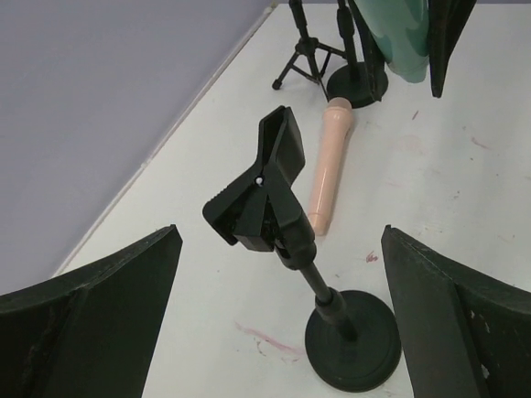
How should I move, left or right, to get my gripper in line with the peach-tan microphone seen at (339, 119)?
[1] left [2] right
[2]
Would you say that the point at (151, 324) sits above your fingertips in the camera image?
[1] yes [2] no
[2]
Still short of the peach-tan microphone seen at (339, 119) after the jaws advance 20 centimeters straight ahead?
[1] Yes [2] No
[1]
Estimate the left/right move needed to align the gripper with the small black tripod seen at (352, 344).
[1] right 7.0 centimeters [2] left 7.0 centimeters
[1]
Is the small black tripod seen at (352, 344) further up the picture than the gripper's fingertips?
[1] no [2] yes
[1]
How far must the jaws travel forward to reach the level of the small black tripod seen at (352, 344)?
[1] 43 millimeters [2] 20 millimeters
[1]
